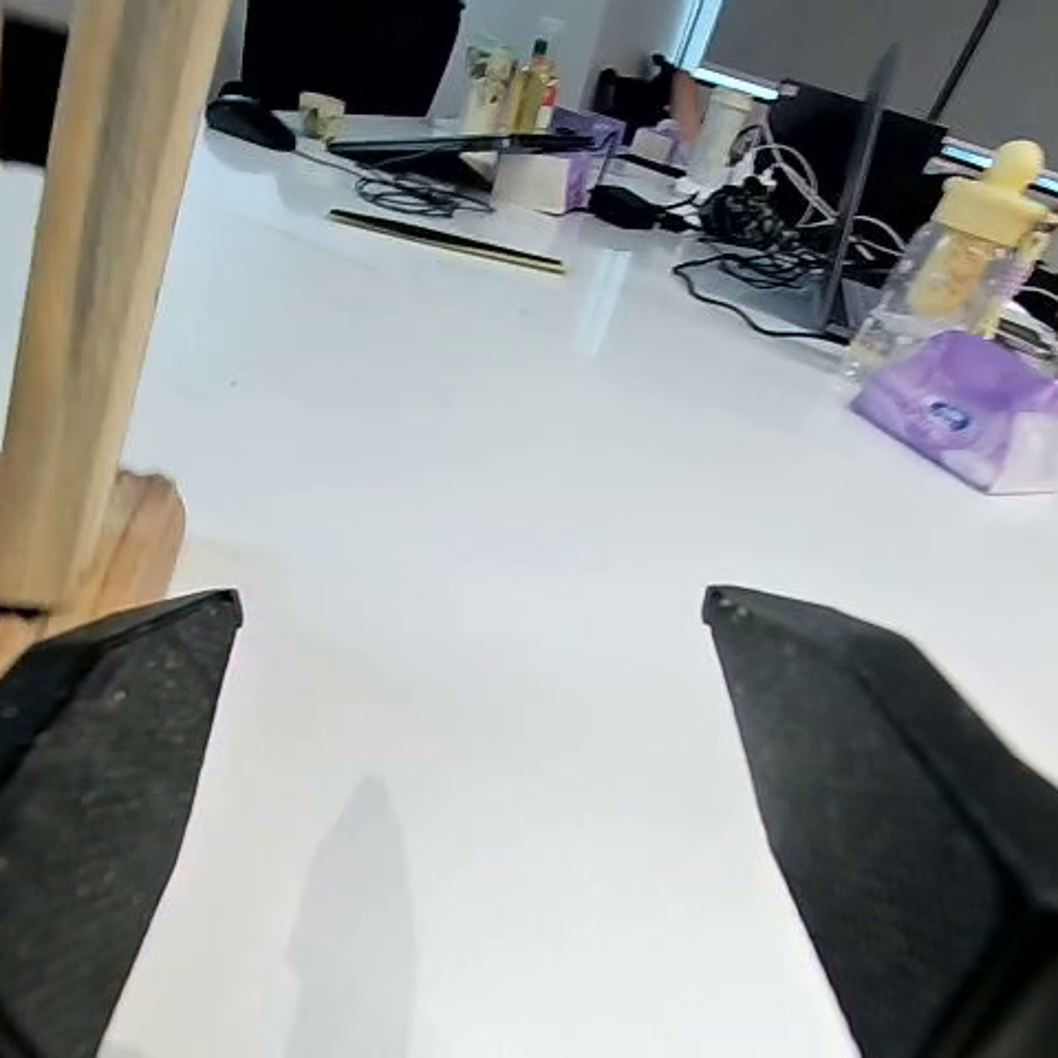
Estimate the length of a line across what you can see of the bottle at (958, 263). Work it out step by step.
Real span ≈ 8.3 cm
Edges: (913, 235), (1010, 297)
Span in the image = √((1010 - 913)² + (297 - 235)²) = 115 px
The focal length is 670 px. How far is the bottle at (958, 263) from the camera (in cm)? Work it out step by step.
Distance = focal length × real span / span in the image = 670 × 8.3 / 115 = 48.4 cm
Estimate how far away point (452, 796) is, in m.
0.16
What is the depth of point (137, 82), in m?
0.10
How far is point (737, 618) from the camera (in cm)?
9.2
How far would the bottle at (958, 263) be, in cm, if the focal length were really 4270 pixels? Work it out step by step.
Distance = focal length × real span / span in the image = 4270 × 8.3 / 115 = 308.2 cm
